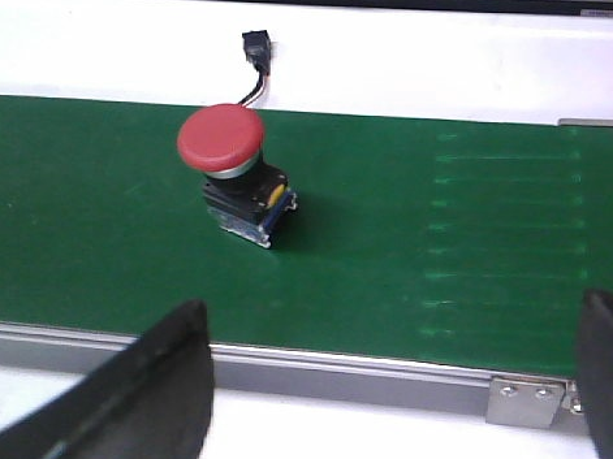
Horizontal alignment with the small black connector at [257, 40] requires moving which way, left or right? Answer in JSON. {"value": "left"}
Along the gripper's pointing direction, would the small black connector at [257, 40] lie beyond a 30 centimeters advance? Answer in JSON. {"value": true}
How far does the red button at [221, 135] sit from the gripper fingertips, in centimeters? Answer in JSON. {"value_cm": 19.5}
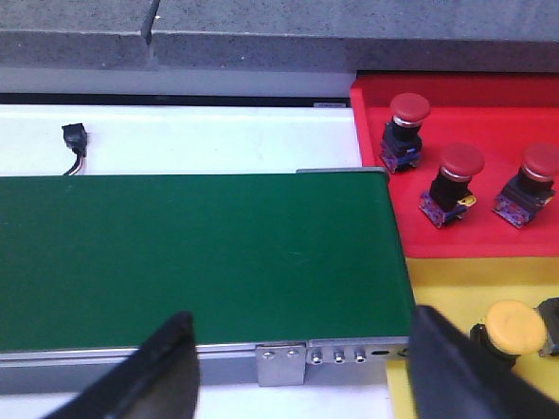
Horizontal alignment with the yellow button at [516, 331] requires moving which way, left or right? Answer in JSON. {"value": "right"}
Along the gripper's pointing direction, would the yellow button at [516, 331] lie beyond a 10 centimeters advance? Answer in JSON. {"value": true}
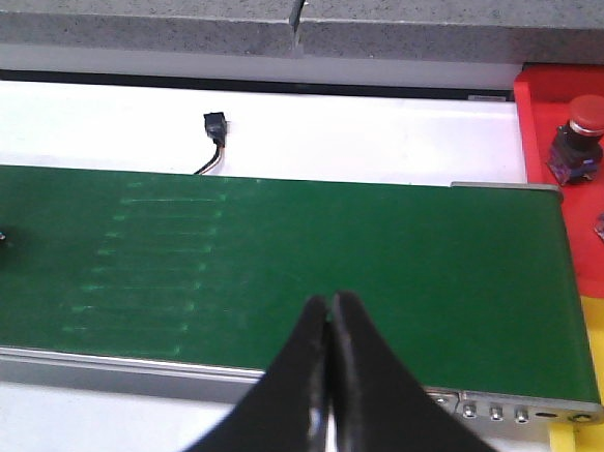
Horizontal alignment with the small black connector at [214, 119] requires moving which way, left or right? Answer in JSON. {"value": "left"}
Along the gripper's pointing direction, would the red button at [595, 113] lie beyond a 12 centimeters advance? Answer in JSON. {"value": true}
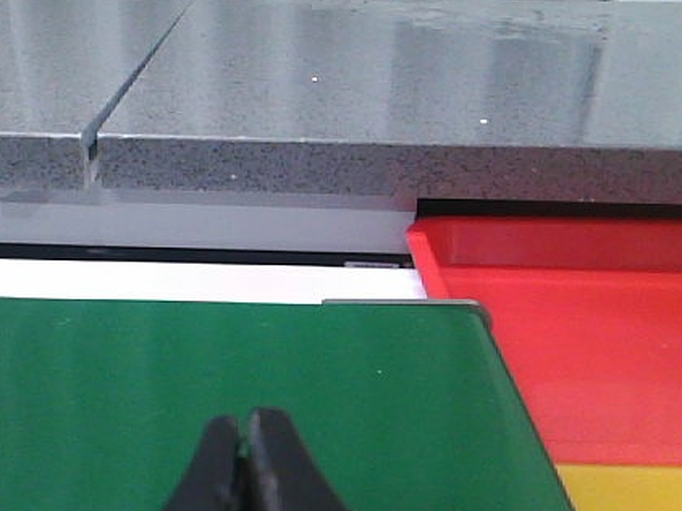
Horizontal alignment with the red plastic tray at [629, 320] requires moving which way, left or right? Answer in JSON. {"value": "right"}
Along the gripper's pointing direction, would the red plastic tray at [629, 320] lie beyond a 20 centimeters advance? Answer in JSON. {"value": true}
